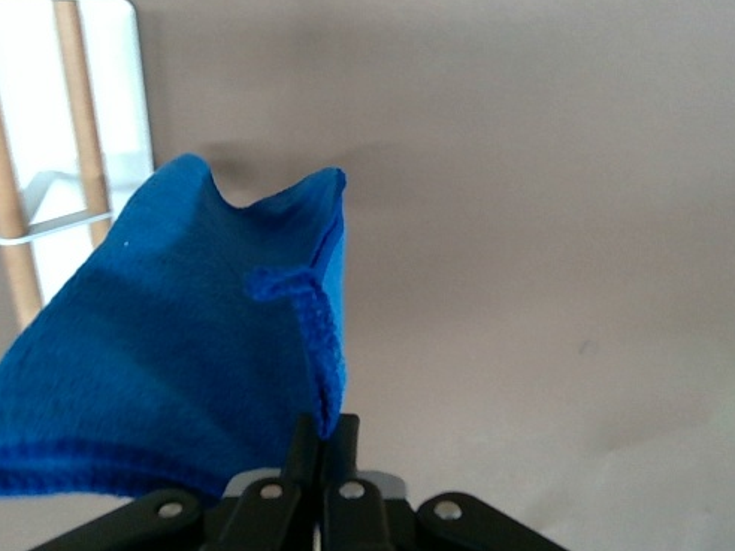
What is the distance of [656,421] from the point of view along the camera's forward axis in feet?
2.558

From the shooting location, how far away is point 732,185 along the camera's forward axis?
650 millimetres

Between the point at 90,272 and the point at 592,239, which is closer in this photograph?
the point at 90,272

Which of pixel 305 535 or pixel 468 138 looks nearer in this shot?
pixel 305 535

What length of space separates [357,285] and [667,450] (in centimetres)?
55.5

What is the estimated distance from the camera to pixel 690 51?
1.837ft

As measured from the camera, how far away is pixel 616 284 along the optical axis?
25.76 inches

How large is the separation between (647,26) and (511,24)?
14.7 cm

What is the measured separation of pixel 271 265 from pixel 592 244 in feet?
1.618

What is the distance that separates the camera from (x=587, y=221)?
604mm

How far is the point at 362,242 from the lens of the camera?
528mm

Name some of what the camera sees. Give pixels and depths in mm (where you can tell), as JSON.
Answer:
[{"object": "rack", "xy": [105, 112]}, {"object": "towel", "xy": [178, 351], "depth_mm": 170}]

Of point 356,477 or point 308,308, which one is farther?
point 308,308

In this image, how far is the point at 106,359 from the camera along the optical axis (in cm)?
16.2

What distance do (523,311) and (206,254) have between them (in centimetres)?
47.7

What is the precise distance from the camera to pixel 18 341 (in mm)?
160

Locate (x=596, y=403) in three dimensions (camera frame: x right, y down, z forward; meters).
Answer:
(0.285, 0.159, 0.726)

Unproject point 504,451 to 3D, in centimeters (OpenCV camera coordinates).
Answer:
(16.4, 21.1, 70.5)
